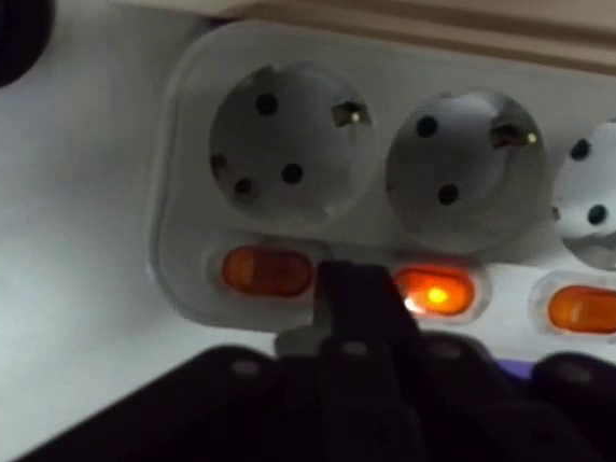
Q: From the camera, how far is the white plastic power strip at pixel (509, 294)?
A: 20.6 centimetres
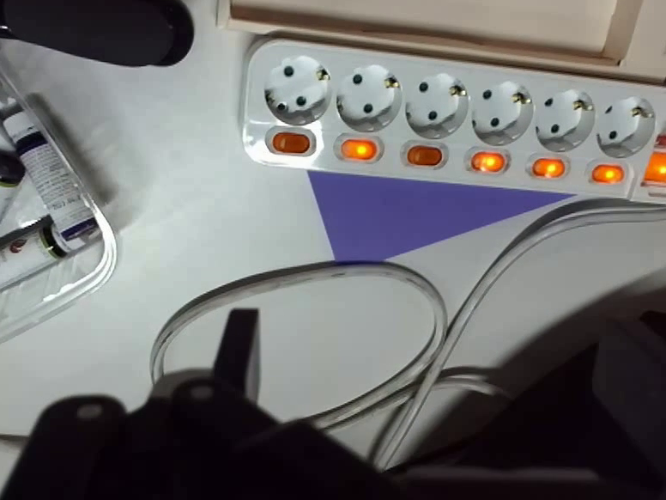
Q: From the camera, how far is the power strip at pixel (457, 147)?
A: 39.7 centimetres
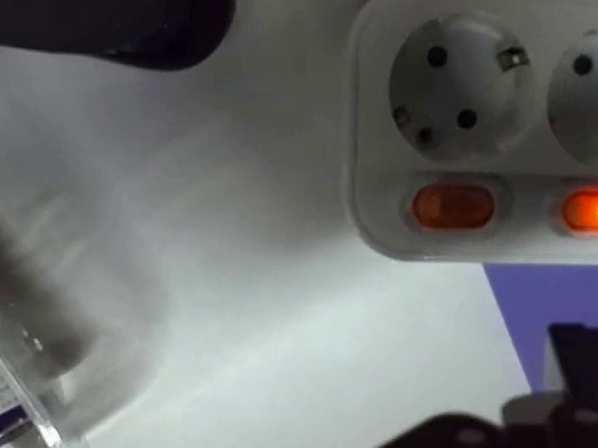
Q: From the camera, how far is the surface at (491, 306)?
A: 27.2 centimetres
